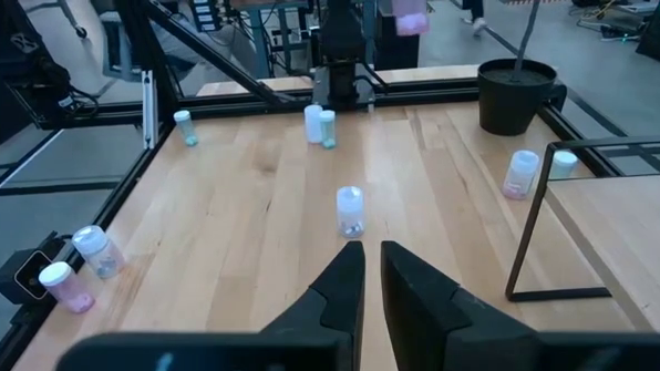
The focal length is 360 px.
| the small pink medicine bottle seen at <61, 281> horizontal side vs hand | left |
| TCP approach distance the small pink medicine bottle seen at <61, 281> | 217 mm |
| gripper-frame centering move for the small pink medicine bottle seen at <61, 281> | left: 300 mm, down: 158 mm |
